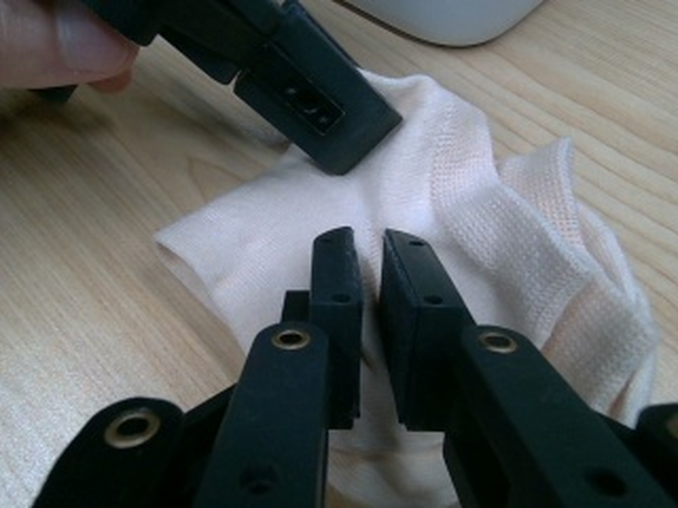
Measured from the camera, point <174, 195> is 13.1 cm away.
Point <179, 307> lies at a distance from point <174, 195> of about 3.6 cm.
The estimated distance from point <320, 257> to point <94, 312> is 6.5 cm.
Looking through the camera, point <456, 159> is about 11.3 cm away.
In this image, the depth of point <335, 98> is roughly 11.1 cm.
The camera is separated from point <320, 257> by 8.6 cm.
From where the picture was taken, point <94, 312> is about 11.3 cm away.
The depth at point <179, 307> is 11.3 cm.
